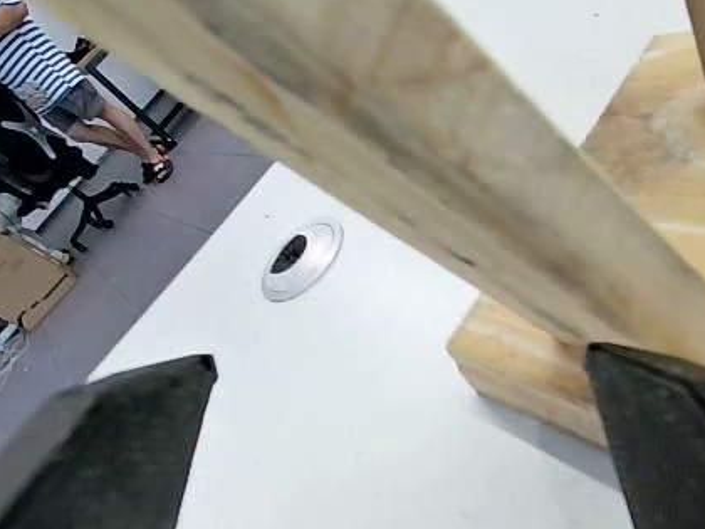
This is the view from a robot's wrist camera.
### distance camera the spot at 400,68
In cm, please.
7.8 centimeters

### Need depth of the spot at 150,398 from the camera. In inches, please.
2.9 inches

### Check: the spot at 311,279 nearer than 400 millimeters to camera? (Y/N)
Y

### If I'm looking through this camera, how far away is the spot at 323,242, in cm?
31.8 centimeters

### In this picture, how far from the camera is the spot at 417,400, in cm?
19.5 centimeters

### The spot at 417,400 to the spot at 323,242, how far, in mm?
147 millimeters

